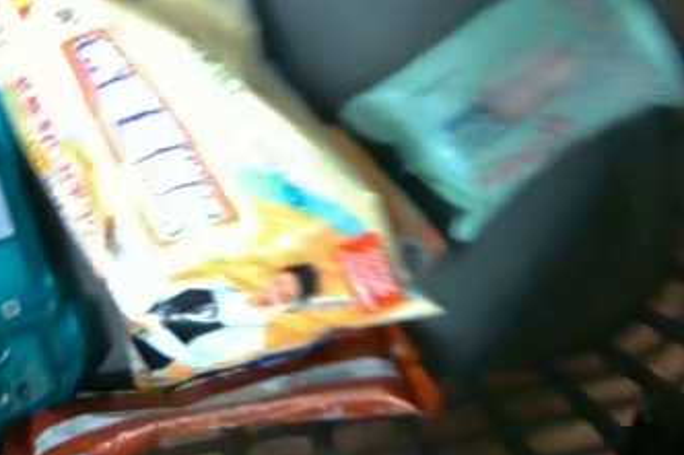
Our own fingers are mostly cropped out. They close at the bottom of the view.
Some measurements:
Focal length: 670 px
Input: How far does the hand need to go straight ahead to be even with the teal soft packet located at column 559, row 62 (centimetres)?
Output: Moving straight along its axis, the tool tip reaches the level of the teal soft packet located at column 559, row 62 after 20.8 centimetres.
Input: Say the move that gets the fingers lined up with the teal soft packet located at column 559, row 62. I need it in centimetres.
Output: The end effector points straight at the teal soft packet located at column 559, row 62 after shifting 11.1 centimetres right and 0.2 centimetres up.
